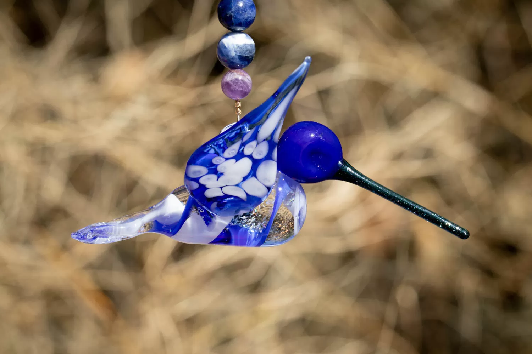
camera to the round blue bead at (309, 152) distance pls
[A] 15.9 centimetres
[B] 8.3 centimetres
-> [A] 15.9 centimetres
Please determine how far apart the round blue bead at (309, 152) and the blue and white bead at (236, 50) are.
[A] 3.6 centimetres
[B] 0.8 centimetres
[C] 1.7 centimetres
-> [A] 3.6 centimetres
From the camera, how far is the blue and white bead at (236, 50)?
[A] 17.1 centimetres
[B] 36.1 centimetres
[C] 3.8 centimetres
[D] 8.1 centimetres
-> [A] 17.1 centimetres
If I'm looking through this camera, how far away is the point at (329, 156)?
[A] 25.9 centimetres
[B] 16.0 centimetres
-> [B] 16.0 centimetres
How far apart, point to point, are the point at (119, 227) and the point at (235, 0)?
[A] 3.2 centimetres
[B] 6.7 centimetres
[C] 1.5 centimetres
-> [B] 6.7 centimetres
